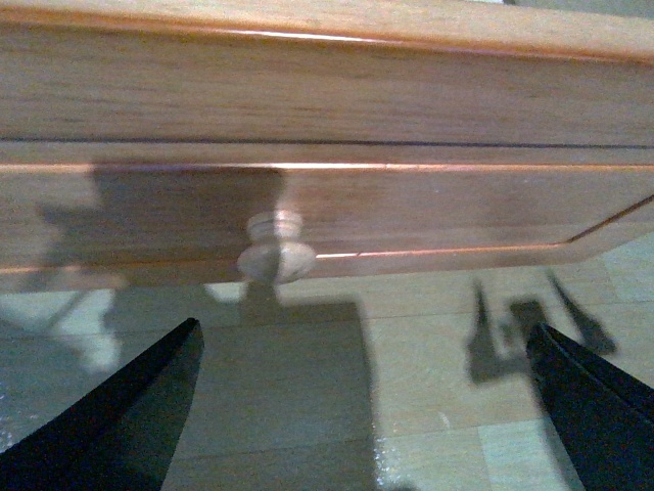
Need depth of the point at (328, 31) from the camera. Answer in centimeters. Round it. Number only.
7
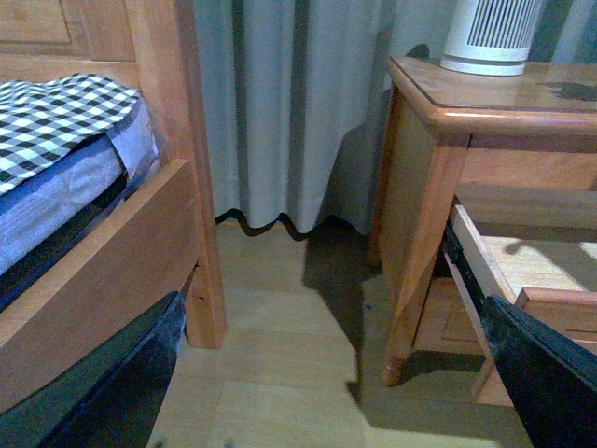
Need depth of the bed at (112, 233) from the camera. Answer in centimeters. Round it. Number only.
33
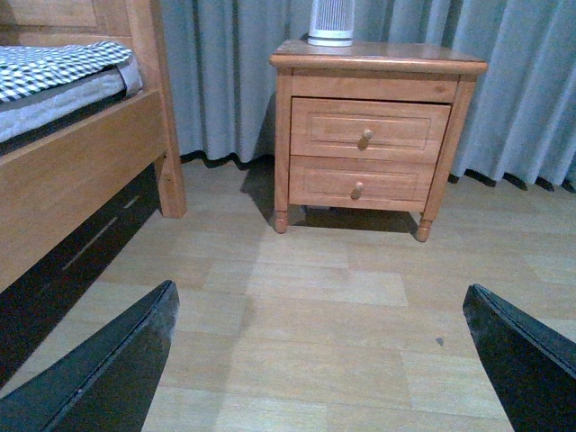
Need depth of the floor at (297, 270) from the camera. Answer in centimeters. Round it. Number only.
91
